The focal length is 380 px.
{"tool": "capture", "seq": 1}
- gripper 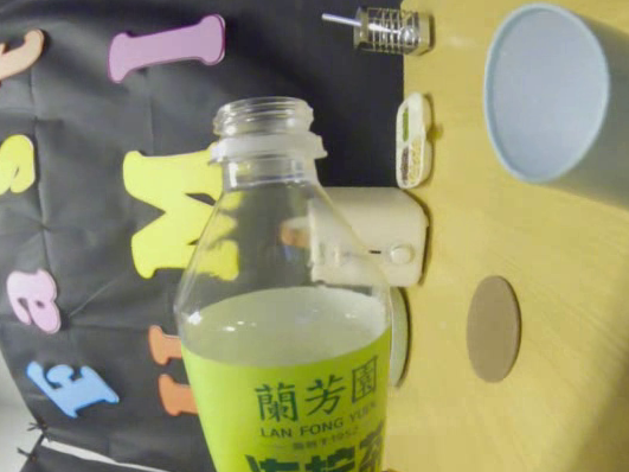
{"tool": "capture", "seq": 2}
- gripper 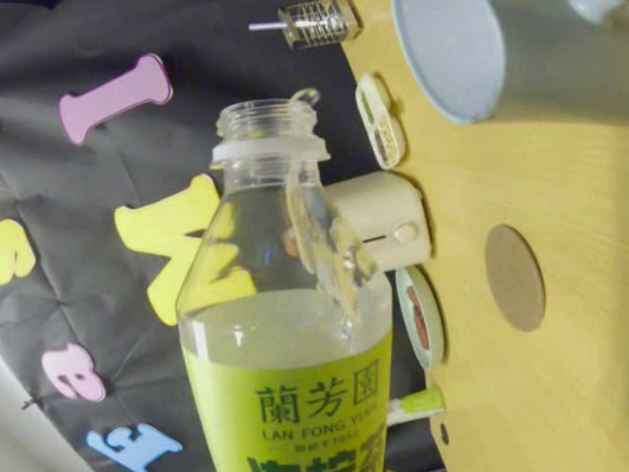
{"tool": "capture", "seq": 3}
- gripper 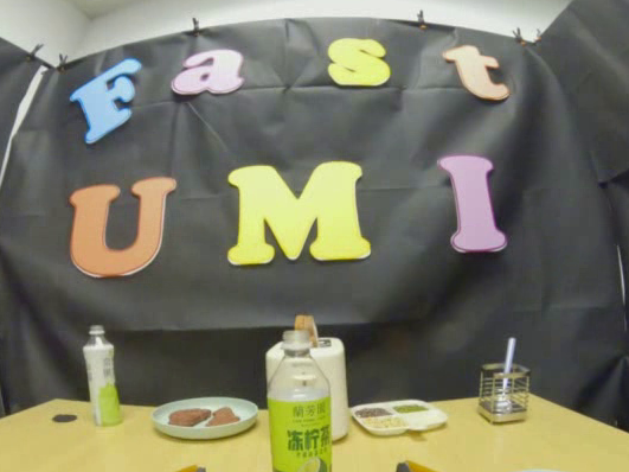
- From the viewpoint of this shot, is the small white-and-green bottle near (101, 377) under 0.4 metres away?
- Nope.
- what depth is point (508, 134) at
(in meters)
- Estimated at 1.028 metres.
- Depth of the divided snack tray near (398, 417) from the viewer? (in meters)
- It's about 0.557 metres away.
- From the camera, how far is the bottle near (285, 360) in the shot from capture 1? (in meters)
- Depth: 0.080 metres.
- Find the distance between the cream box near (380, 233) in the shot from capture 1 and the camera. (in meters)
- About 0.480 metres from the camera.
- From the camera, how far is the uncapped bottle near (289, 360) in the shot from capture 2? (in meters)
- 0.079 metres, roughly.
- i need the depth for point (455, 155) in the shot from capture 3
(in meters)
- 0.998 metres.
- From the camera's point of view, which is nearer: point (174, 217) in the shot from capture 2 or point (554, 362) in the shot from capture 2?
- Point (554, 362) in the shot from capture 2 is the nearer one.
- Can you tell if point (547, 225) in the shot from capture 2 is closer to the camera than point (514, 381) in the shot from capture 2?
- Yep.
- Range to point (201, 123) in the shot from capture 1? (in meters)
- About 0.777 metres.
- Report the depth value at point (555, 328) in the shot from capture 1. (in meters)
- 0.224 metres.
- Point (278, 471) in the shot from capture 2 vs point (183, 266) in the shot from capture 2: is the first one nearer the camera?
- Yep.
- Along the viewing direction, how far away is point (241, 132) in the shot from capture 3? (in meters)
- 0.999 metres, roughly.
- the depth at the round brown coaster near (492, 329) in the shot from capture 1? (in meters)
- About 0.317 metres.
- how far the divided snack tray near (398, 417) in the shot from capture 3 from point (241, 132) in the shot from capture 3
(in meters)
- ~0.874 metres
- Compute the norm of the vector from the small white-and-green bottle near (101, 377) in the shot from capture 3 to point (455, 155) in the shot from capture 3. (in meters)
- About 1.041 metres, straight-line.
